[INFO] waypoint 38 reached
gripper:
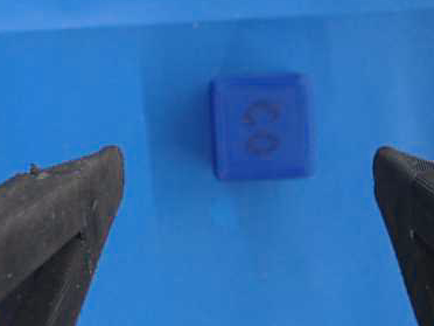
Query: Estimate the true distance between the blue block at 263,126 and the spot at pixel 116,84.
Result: 7.6 centimetres
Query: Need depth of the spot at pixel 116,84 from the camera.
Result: 32.5 centimetres
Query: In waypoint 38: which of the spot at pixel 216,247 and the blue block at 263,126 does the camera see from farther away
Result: the spot at pixel 216,247
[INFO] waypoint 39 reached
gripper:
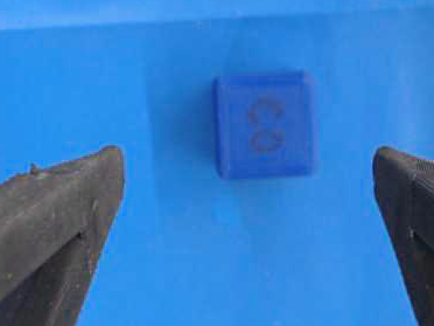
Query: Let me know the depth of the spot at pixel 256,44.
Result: 32.2 centimetres
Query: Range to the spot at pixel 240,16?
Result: 32.0 centimetres
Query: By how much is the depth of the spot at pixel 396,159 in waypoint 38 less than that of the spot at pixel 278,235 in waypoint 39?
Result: 18.1 centimetres
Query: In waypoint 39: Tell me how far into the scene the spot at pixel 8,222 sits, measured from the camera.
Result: 11.1 centimetres
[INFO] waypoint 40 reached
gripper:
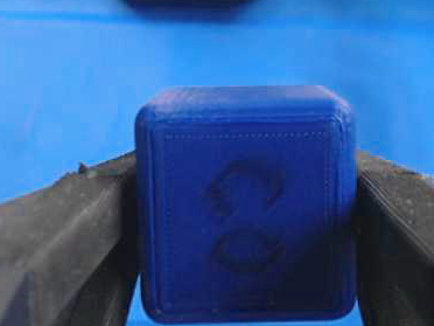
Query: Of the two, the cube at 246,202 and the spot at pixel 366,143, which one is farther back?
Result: the spot at pixel 366,143
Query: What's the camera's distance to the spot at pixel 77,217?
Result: 11.3 centimetres
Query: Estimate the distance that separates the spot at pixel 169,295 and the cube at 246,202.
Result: 2.1 centimetres
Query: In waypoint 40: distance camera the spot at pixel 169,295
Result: 12.5 centimetres
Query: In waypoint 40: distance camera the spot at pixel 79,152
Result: 50.6 centimetres
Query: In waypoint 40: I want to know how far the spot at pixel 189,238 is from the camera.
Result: 12.1 centimetres
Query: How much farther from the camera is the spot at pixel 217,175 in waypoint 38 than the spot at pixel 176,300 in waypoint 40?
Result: 16.5 centimetres
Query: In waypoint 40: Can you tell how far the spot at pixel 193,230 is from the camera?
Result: 12.1 centimetres
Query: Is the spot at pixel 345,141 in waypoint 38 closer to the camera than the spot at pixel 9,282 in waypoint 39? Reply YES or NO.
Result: NO
